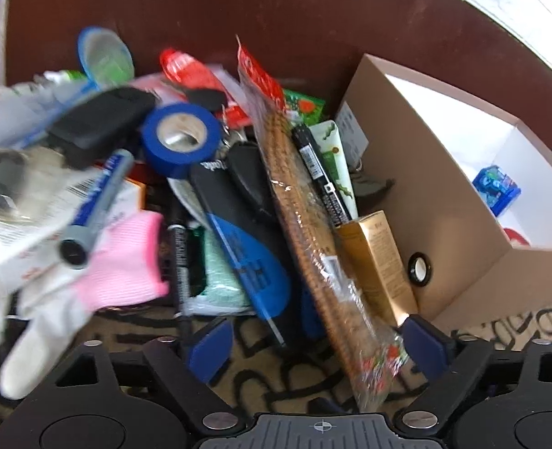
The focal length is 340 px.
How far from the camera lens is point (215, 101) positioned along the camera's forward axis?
0.256 m

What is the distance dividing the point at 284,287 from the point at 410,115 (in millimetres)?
169

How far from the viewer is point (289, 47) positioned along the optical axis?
12.90 inches

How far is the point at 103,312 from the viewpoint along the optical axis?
0.188 metres

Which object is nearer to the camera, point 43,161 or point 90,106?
point 43,161

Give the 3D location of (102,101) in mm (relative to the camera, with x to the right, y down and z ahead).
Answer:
(-132, -92, 219)

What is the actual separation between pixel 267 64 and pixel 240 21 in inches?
2.31

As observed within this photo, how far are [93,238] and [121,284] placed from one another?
50 mm

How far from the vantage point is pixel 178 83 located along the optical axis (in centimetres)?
26.9

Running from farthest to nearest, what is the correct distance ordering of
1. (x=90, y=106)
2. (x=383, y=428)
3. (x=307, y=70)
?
(x=307, y=70), (x=90, y=106), (x=383, y=428)

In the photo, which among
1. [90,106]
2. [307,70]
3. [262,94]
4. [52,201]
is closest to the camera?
[52,201]

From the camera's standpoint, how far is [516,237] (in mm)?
344

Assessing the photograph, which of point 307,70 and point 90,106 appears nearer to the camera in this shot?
point 90,106

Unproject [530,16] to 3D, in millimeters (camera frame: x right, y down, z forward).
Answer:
(369, -328, 331)

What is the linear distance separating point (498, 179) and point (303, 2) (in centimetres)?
31.9

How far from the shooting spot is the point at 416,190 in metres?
0.242

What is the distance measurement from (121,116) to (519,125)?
52.8cm

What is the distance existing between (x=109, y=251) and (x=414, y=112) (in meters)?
0.241

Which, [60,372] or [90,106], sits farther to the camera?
[90,106]

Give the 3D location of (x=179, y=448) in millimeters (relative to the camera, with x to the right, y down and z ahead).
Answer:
(-19, 40, 51)

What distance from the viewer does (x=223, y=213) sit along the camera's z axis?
0.211m

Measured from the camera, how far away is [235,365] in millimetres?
191

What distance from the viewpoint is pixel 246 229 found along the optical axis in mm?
214
